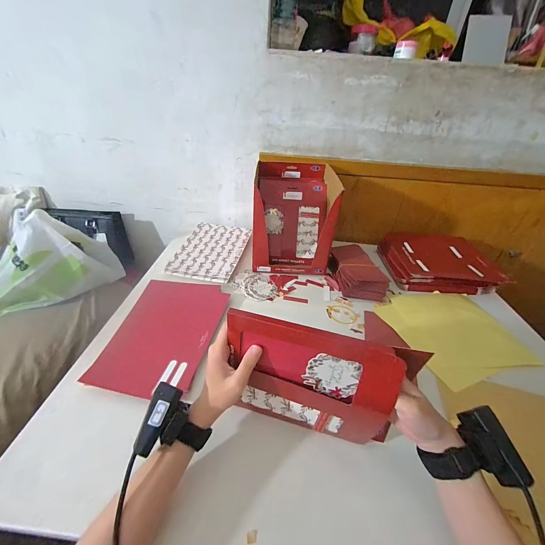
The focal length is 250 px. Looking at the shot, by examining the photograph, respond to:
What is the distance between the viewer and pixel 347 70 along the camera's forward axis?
62.0cm

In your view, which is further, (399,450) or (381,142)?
(381,142)

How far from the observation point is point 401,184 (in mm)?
801

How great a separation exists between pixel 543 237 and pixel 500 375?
0.868 metres

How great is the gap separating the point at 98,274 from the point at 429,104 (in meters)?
1.041

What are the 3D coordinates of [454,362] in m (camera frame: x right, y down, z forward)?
(0.358, 0.175, 0.516)

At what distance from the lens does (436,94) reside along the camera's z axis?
645mm

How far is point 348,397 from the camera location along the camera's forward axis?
0.316 metres

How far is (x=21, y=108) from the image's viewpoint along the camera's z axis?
2.291ft

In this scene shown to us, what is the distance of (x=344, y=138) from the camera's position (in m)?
0.720

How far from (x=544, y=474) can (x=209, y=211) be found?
2.966 ft

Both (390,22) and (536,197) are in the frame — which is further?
(390,22)

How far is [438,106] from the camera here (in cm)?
66.7

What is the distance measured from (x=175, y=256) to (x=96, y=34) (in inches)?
22.72

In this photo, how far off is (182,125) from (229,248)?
0.386m

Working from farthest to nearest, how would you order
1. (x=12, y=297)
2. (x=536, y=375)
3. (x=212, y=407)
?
(x=12, y=297)
(x=536, y=375)
(x=212, y=407)

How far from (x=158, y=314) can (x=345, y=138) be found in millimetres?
679

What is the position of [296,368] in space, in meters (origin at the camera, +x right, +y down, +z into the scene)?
(0.029, 0.117, 0.319)

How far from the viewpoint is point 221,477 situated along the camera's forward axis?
342 millimetres

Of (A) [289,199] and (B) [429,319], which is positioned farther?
(A) [289,199]

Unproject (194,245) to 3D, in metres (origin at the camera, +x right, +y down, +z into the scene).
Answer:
(-0.232, -0.083, 0.749)

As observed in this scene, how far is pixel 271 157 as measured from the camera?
0.738 m

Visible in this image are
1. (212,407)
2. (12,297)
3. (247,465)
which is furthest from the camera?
(12,297)
